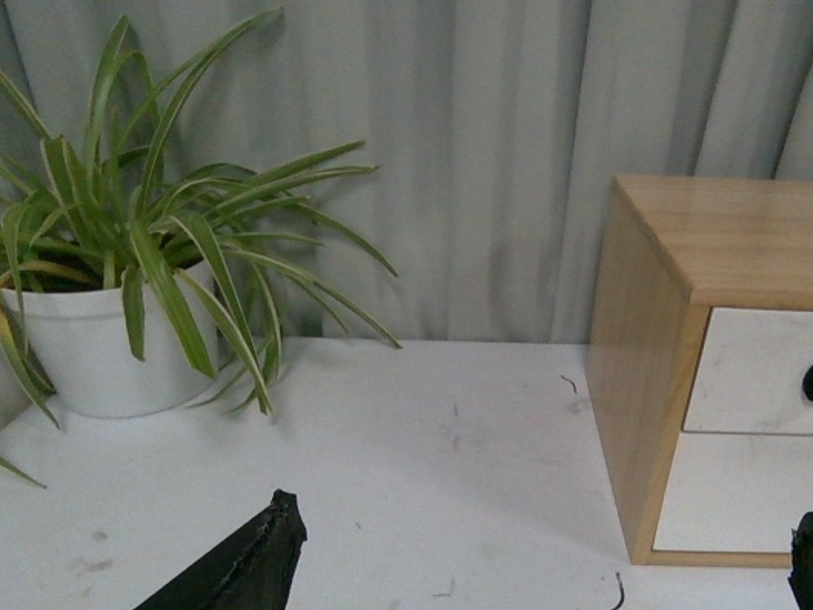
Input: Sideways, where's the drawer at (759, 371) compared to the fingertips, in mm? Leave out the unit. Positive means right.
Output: 146
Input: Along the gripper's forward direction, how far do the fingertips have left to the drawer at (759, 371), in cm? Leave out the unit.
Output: 21.8
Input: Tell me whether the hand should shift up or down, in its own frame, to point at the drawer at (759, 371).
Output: down
